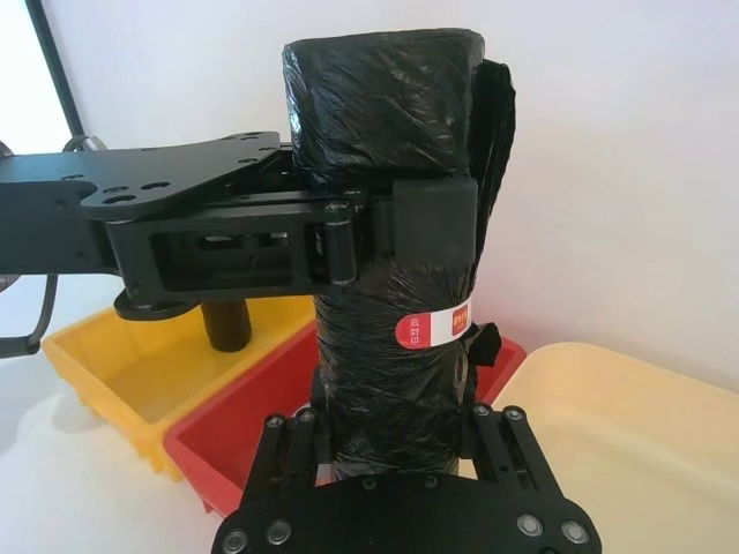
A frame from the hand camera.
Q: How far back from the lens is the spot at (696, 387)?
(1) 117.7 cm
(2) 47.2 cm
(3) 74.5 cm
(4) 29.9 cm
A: (4)
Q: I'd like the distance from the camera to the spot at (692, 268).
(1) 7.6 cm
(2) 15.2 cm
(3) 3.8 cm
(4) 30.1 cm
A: (4)
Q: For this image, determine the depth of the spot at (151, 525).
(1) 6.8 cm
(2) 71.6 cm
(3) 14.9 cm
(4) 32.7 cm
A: (4)
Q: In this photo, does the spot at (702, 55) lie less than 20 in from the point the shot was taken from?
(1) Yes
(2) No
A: (1)
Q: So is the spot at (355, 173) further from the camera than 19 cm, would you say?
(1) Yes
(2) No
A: (2)
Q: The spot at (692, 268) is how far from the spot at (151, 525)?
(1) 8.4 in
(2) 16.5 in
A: (2)
